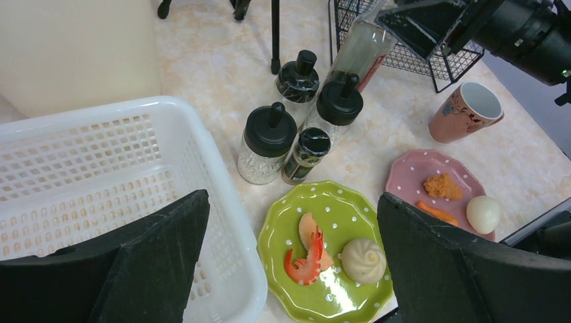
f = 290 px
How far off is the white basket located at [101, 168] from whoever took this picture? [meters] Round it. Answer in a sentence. From the lens, the white basket located at [101, 168] is about 0.35 m away.
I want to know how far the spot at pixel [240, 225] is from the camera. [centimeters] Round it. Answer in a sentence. The depth of the spot at pixel [240, 225] is 29 cm.
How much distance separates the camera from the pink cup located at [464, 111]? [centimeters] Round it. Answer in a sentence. The distance from the camera to the pink cup located at [464, 111] is 48 cm.
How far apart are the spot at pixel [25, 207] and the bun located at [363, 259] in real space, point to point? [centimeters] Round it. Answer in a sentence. From the spot at pixel [25, 207] to the bun located at [363, 259] it is 41 cm.
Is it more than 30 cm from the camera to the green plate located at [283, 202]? Yes
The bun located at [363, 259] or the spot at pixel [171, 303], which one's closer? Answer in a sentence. From the camera's viewpoint, the closer of the spot at pixel [171, 303] and the bun located at [363, 259] is the spot at pixel [171, 303].
